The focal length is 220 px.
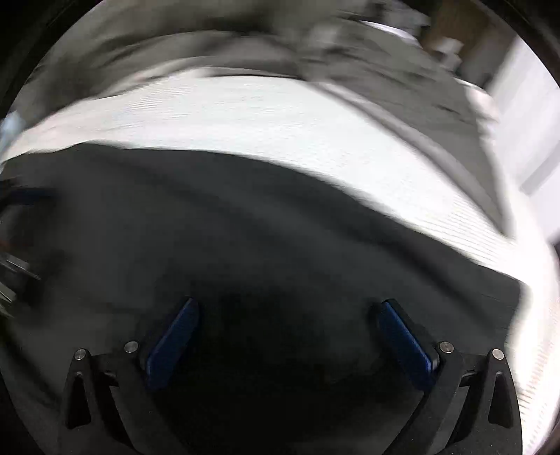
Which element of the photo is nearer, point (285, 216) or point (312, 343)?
point (312, 343)

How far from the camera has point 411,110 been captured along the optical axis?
0.959 feet

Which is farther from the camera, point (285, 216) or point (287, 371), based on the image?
point (285, 216)

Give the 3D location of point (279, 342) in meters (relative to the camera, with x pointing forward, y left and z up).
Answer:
(0.110, 0.004, -0.055)

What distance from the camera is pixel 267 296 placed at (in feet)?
0.40

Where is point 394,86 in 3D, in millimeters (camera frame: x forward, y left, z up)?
(320, -225, 330)

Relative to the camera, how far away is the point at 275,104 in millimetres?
225

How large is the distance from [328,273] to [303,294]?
0.02 m

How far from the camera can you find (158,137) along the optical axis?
0.16 m

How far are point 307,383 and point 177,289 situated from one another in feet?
0.30

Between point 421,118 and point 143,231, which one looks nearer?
point 143,231

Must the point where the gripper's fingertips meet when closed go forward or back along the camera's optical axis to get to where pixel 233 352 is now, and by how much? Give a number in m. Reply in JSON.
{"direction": "back", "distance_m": 0.025}

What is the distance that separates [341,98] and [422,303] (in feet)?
1.04

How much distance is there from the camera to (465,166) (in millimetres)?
268

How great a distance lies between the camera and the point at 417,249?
0.15 metres

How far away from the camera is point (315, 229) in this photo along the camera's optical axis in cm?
14.6

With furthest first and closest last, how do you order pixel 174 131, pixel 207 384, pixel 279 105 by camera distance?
1. pixel 279 105
2. pixel 174 131
3. pixel 207 384

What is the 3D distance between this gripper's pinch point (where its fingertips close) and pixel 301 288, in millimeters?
12

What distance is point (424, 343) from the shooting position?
69 mm

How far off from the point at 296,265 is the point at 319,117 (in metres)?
0.20

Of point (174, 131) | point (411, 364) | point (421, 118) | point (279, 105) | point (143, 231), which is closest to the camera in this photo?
point (411, 364)

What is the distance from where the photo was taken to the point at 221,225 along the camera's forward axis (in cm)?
13.7

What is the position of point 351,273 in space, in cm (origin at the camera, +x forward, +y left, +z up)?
(13.5, -4.1, -1.9)

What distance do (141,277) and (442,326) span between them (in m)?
0.21

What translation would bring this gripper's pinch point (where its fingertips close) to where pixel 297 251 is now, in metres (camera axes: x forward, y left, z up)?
(0.008, -0.005, 0.032)

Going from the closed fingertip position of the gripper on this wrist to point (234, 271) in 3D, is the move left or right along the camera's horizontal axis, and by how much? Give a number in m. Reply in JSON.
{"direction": "left", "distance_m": 0.033}

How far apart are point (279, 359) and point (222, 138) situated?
0.599ft
